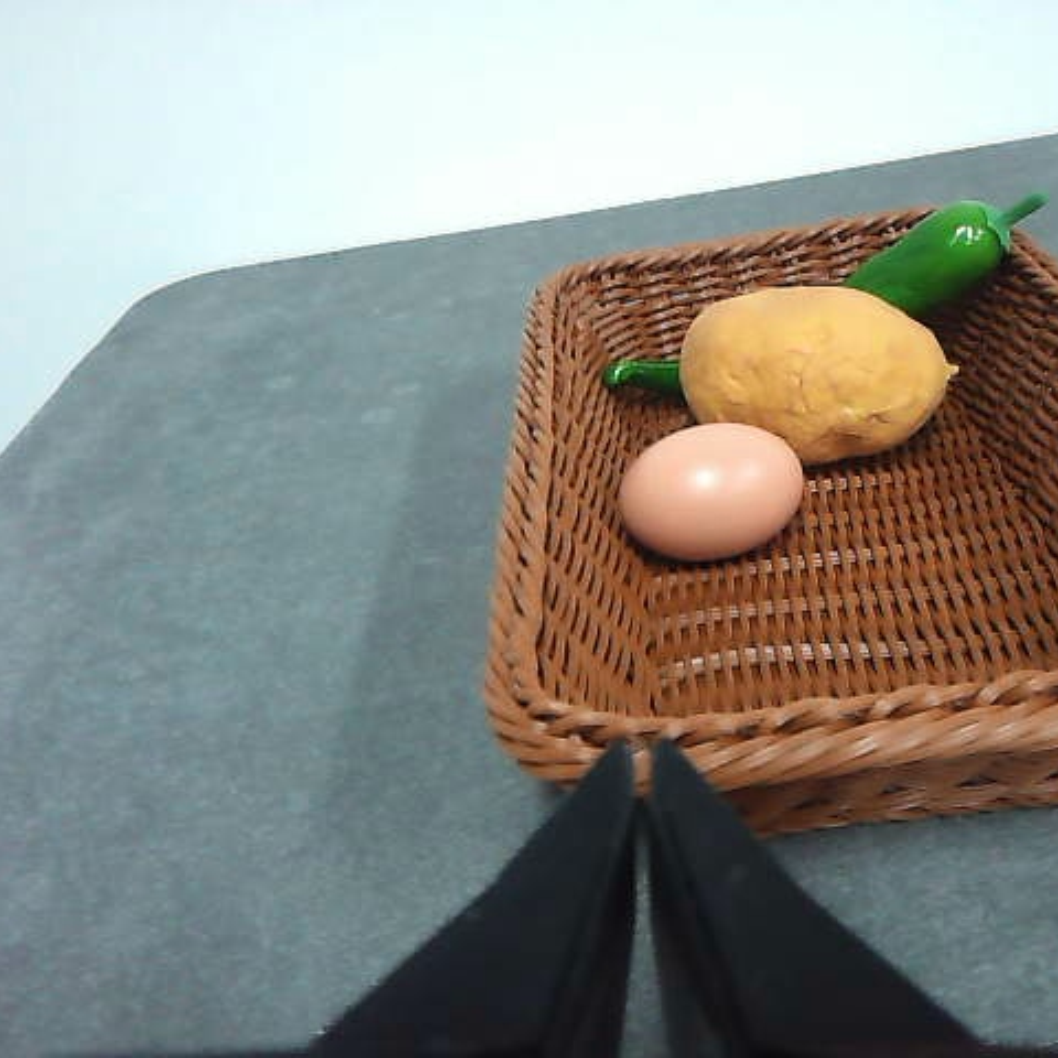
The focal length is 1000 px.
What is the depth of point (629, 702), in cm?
27.2
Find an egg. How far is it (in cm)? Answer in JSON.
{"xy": [710, 490], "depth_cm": 31.0}
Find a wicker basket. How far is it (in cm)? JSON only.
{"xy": [1045, 600], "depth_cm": 29.8}
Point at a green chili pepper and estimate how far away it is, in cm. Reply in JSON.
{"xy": [962, 241], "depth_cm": 37.5}
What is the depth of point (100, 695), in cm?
33.3
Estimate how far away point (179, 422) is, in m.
0.502
